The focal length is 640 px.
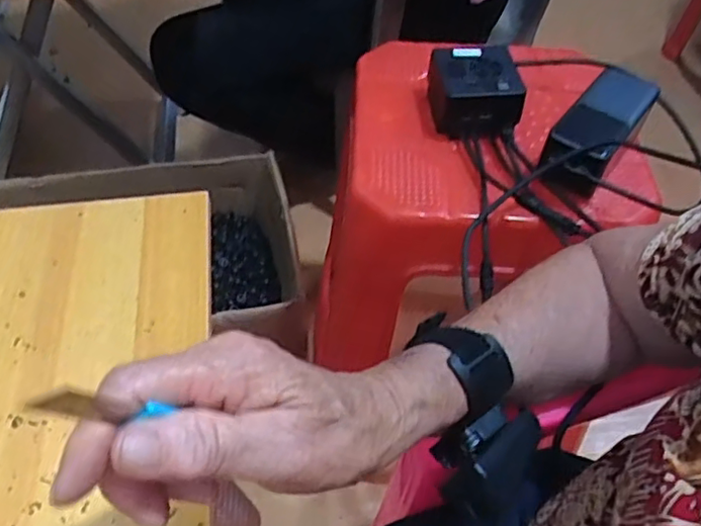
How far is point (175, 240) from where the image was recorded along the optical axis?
47.2 cm

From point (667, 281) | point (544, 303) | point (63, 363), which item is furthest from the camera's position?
point (63, 363)

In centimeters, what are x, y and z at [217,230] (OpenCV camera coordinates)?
(-20.6, -5.1, 99.9)

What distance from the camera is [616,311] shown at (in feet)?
1.180

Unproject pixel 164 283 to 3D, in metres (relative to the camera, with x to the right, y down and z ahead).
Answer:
(-0.131, 0.015, 0.451)

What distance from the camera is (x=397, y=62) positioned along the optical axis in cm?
67.6

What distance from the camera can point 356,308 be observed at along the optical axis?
0.631 metres

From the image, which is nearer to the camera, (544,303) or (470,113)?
(544,303)

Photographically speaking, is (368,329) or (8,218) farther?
(368,329)

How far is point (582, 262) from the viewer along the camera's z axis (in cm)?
39.5

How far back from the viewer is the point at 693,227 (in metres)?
0.329

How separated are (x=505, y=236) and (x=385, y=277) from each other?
11.4 cm

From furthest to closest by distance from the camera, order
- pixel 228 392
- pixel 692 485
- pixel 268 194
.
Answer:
pixel 268 194 → pixel 692 485 → pixel 228 392

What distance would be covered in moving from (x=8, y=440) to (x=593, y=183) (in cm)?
45.9

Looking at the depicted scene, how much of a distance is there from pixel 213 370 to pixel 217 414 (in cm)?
1.6

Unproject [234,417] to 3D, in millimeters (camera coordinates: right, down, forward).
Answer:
(-44, 58, 241)

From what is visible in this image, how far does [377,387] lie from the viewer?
293 mm

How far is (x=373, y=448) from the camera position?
0.877ft

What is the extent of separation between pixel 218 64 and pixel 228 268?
291 millimetres

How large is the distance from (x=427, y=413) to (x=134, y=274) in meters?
0.252

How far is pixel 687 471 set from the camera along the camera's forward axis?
28.1cm

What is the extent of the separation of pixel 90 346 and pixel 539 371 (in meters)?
0.283

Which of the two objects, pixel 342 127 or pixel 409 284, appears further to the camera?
pixel 342 127
